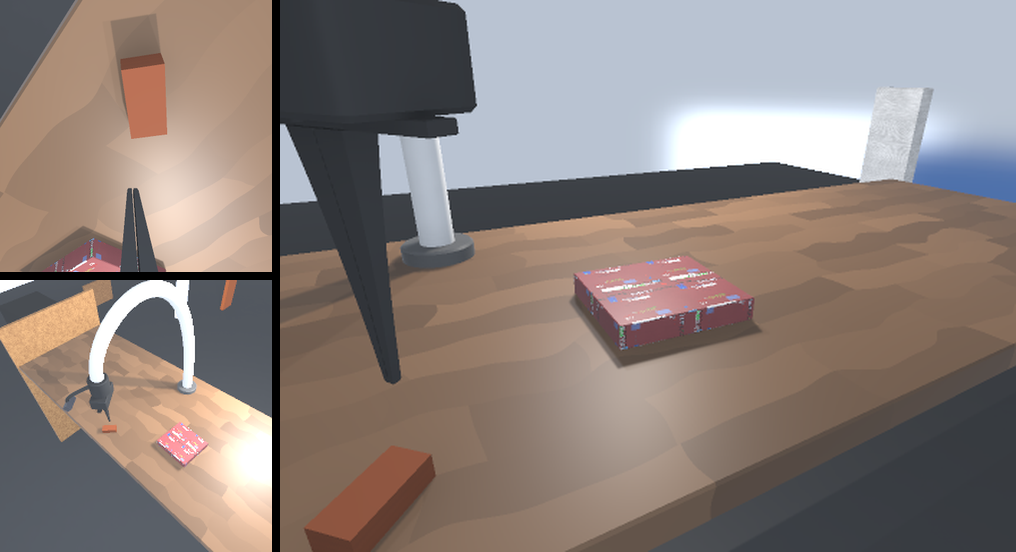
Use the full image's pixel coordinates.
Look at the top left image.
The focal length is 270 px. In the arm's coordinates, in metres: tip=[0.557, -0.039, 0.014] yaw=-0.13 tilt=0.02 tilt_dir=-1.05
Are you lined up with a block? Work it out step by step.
Block: at (145, 95)
Spot straight below the gripper: (125, 110)
Offset right in the image ≈ 0.011 m
Offset up in the image ≈ 0.025 m
Image right, in the arm's axes = (cos(yaw), sin(yaw)) = (cos(-0.13), sin(-0.13)) = (0.992, -0.130)
Image up, in the arm's axes = (-sin(yaw), cos(yaw)) = (0.130, 0.992)
Move = offset right × image right + offset up × image up = 0.011 × (0.992, -0.130) + 0.025 × (0.130, 0.992) = (0.014, 0.023) m
New position = tip + move = (0.557, -0.039) + (0.014, 0.023) = (0.571, -0.016) m
Distance to move = √(0.014² + 0.023²) = 0.027 m
Lined up (within 0.02 m)? 0.027 ≥ 0.02, so no
